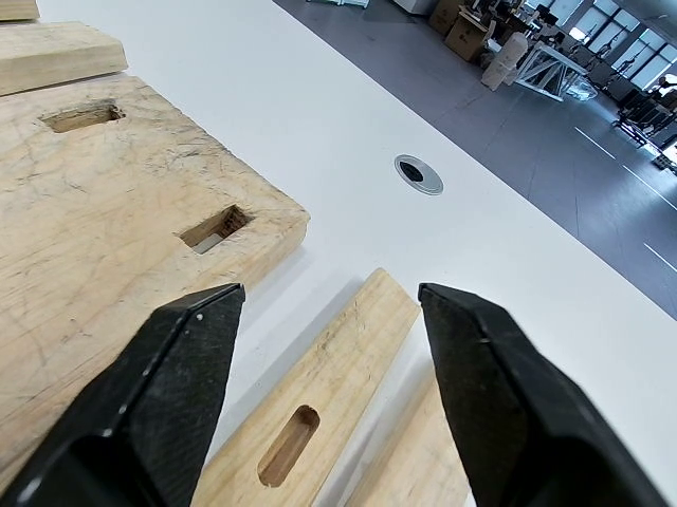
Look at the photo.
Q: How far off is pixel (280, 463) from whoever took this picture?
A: 114 millimetres, roughly.
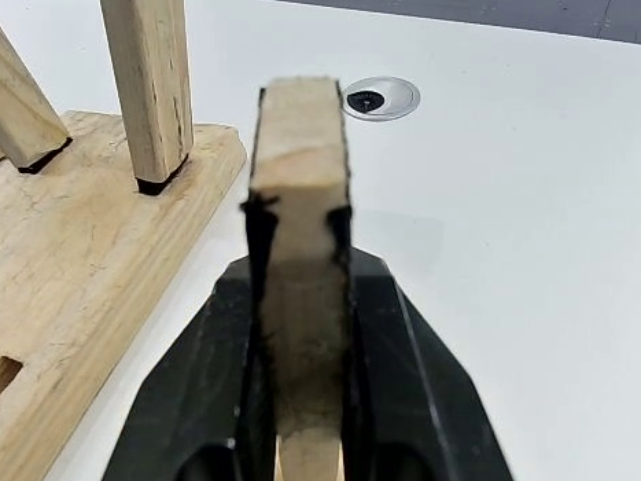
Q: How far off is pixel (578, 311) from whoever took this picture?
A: 173 millimetres, roughly.
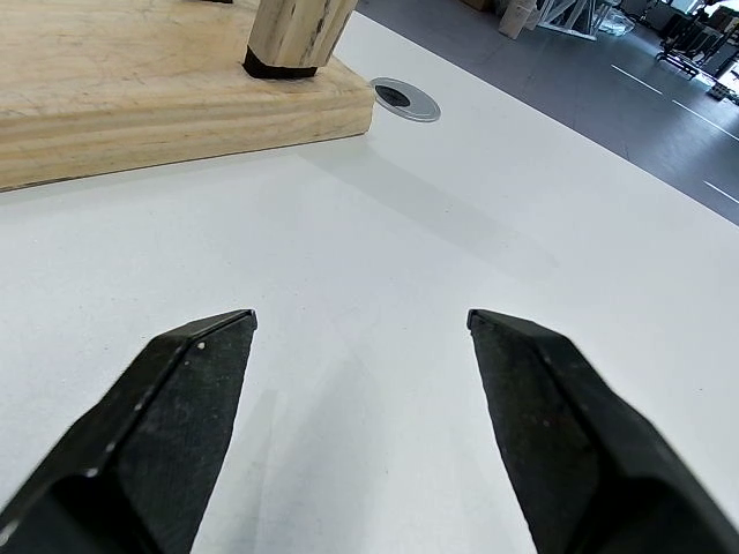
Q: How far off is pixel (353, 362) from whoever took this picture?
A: 126 millimetres, roughly.
